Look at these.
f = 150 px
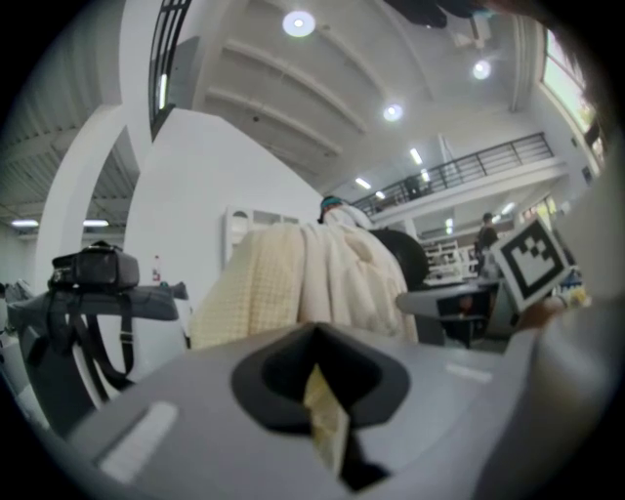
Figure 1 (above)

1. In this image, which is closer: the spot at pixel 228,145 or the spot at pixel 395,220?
The spot at pixel 228,145
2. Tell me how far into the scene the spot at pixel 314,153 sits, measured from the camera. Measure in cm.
Around 559 centimeters
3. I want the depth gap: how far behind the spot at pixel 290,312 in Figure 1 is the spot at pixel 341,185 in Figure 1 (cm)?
Around 662 centimeters
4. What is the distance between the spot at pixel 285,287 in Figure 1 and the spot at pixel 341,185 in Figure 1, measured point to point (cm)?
Around 751 centimeters
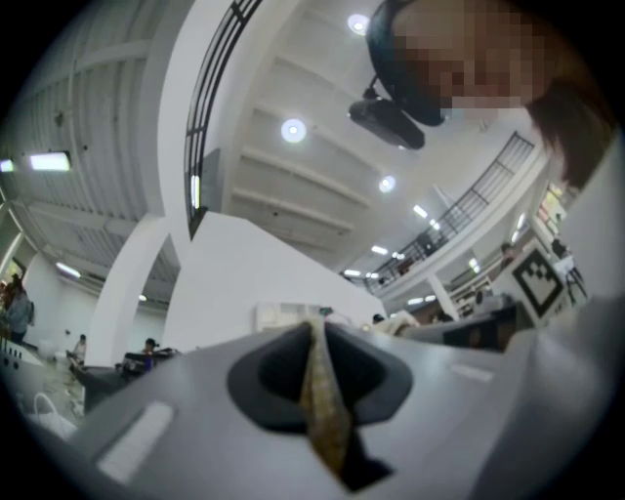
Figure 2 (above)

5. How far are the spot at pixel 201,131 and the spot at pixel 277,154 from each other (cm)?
Around 312 centimeters
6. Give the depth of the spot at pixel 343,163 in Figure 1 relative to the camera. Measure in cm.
Around 602 centimeters
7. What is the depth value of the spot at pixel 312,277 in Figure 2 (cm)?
Around 276 centimeters
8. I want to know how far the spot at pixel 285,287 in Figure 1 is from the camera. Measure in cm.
Around 15 centimeters
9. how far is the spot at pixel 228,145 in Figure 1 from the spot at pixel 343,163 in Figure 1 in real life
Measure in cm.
Around 557 centimeters
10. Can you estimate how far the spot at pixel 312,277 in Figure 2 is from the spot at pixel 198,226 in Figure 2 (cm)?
Around 229 centimeters
